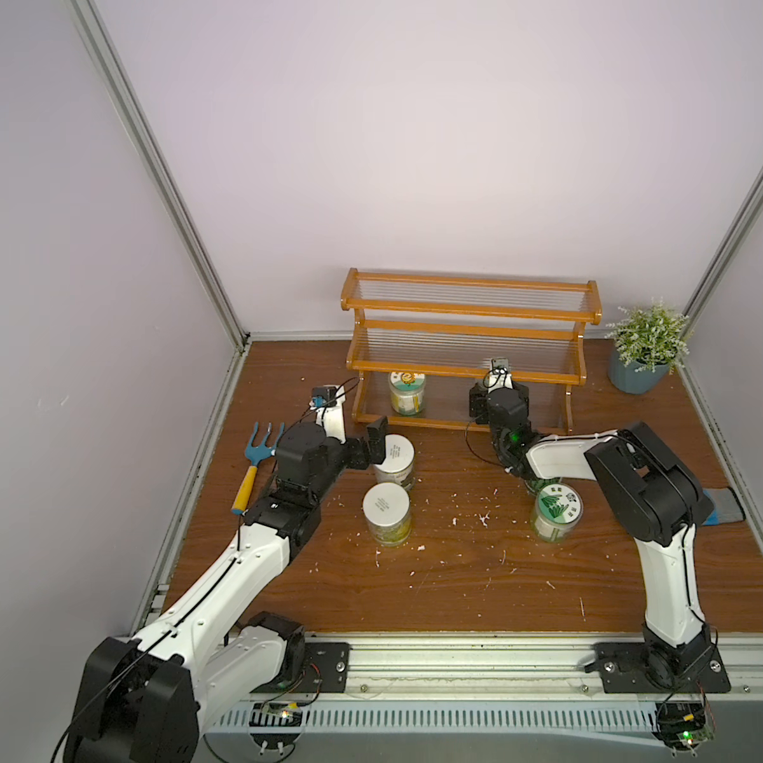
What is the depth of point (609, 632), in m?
0.788
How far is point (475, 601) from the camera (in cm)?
81.7
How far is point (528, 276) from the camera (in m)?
1.138
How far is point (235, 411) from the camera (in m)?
1.103
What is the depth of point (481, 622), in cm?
79.7
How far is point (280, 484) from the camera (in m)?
0.628
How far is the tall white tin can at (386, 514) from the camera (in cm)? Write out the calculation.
Endpoints: (386, 481), (386, 546)
Physical size: about 12.0 cm
Size in pixels = 546 - 481 = 65 px
Focal length: about 460 px
Depth = focal length * physical size / size in pixels = 460 * 12.0 / 65 = 84.9 cm
